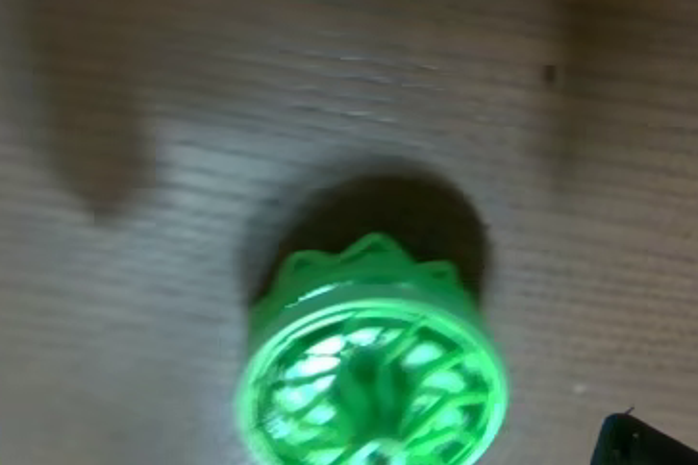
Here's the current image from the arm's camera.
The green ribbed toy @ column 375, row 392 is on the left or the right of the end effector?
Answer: right
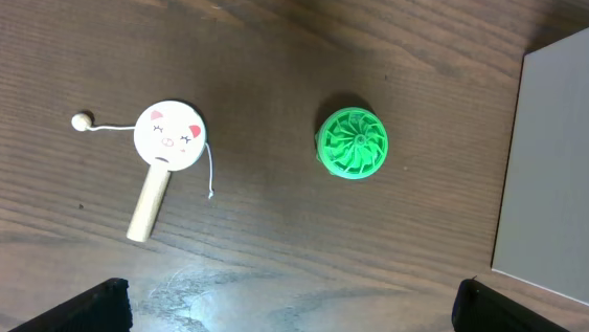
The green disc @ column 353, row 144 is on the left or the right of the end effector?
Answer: right
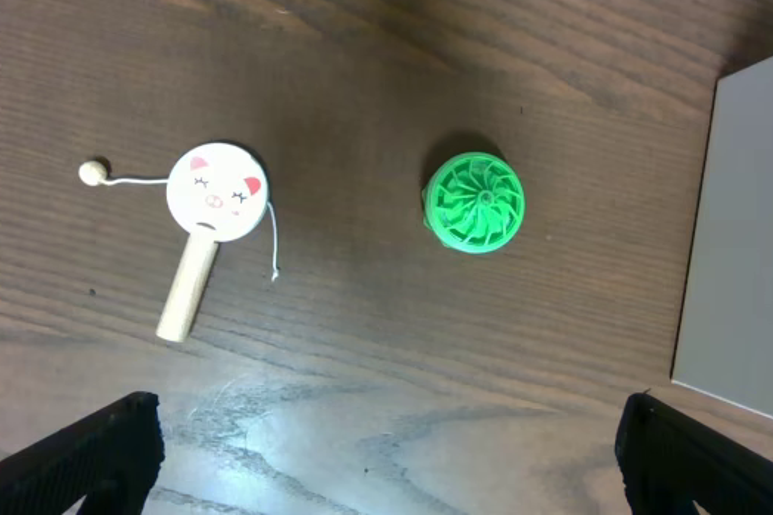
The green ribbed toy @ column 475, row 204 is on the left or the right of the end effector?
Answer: right
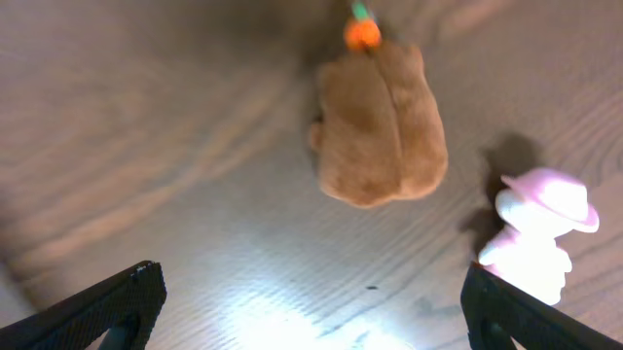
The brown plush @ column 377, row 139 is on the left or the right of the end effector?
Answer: right
